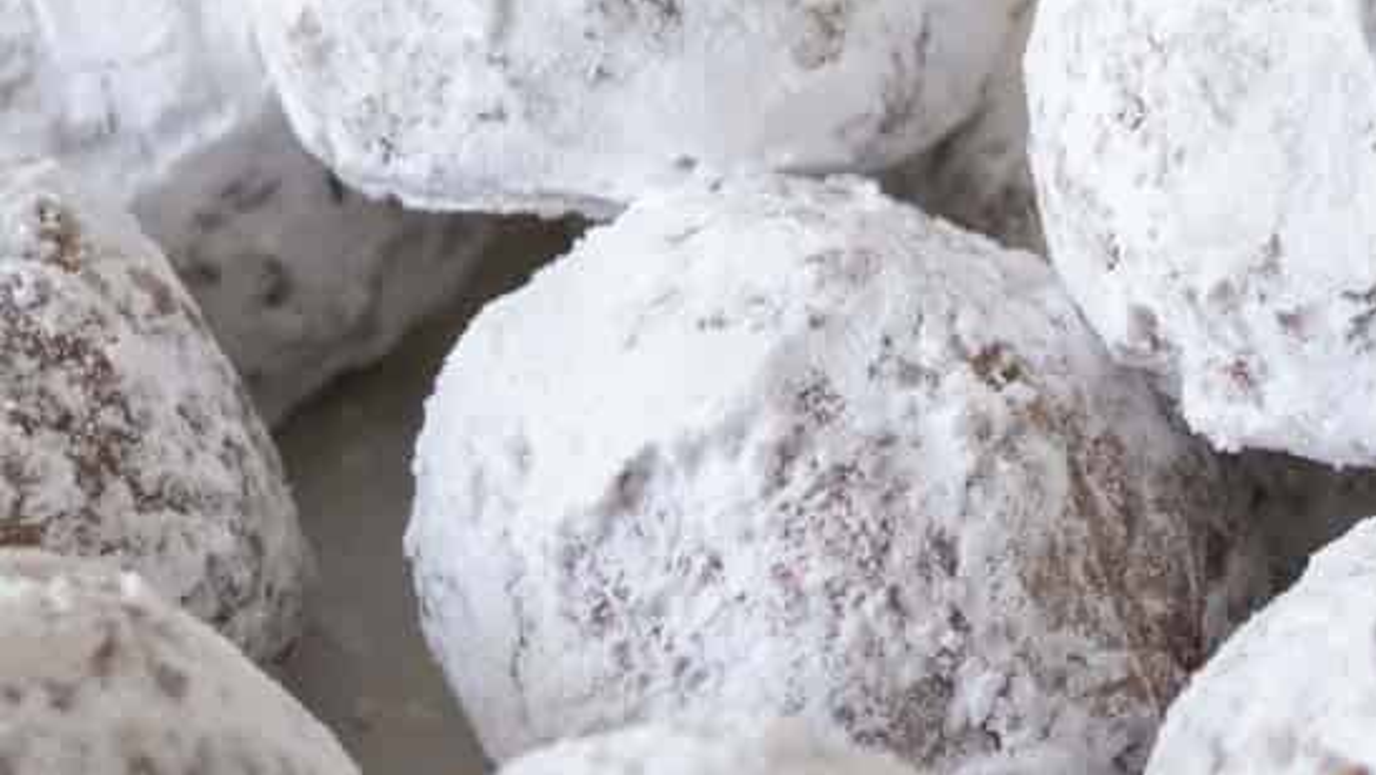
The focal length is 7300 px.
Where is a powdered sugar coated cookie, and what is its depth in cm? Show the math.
Location: (826, 501)
Endpoints: (428, 418), (1251, 600)
Apparent size = √((1251 − 428)² + (600 − 418)²) = 843 px
Actual size ≈ 4.0 cm
Distance = focal length × actual size ÷ apparent size = 7300 × 4.0 ÷ 843 = 34.6 cm
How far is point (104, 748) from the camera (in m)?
0.318
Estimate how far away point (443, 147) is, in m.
0.371
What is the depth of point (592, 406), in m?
0.350
